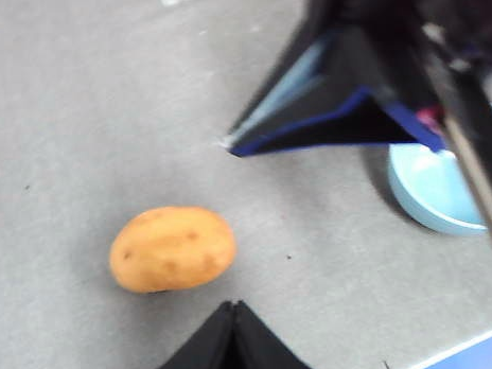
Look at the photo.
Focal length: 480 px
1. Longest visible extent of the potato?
approx. 9.0 cm
